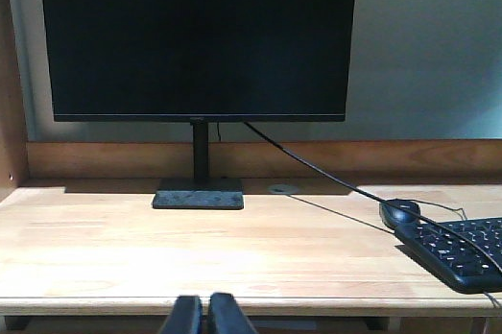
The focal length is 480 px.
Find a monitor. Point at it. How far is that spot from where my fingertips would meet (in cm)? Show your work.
Where the fingertips would meet: pixel (207, 327), depth ≈ 12.0 cm
Monitor: pixel (197, 52), depth ≈ 82.4 cm
Ahead = object depth − fingertip depth = 82.4 − 12.0 = 70.4 cm
Right of the fingertips ≈ -1.8 cm
Down from the fingertips ≈ -30.0 cm
Distance = √(ahead² + right² + down²) = √(70.4² + (-1.8)² + (-30.0)²) = 76.5 cm
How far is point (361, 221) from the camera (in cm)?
82.3
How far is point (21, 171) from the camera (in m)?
1.021
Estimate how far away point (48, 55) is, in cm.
83.2
